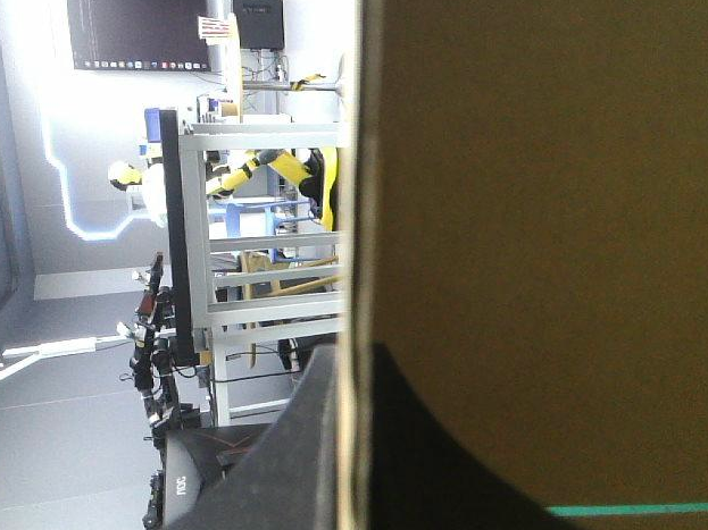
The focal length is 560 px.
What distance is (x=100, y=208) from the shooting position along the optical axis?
498.8 centimetres

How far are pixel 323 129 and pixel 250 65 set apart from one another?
341.5 cm

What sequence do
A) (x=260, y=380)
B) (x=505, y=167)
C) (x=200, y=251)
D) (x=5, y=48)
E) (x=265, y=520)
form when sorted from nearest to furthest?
(x=265, y=520) < (x=505, y=167) < (x=200, y=251) < (x=260, y=380) < (x=5, y=48)

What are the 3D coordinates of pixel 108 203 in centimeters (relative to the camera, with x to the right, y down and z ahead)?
(-219.2, -55.1, 500.3)

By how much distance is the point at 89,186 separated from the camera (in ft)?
16.12

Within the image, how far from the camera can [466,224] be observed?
150mm

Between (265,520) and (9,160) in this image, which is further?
(9,160)

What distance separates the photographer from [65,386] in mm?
3243

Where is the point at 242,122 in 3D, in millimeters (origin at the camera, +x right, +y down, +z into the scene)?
(-592, -763, 2954)

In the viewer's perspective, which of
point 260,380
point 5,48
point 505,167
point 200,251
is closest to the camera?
point 505,167

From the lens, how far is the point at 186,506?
1.59 m

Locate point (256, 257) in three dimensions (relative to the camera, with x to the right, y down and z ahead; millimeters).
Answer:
(-550, -45, 3154)

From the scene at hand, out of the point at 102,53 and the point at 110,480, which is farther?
the point at 102,53

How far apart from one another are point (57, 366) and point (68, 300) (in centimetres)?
152.1

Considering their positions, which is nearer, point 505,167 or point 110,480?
point 505,167

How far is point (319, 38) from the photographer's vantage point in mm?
3773

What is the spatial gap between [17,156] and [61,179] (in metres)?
0.37

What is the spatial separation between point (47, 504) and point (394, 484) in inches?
114.50

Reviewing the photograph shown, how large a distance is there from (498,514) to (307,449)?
0.03 metres

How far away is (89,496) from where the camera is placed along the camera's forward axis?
2501 mm

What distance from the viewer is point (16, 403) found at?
3.12 m

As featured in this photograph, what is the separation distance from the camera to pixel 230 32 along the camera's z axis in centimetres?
292.0

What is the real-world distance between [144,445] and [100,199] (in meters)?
2.90
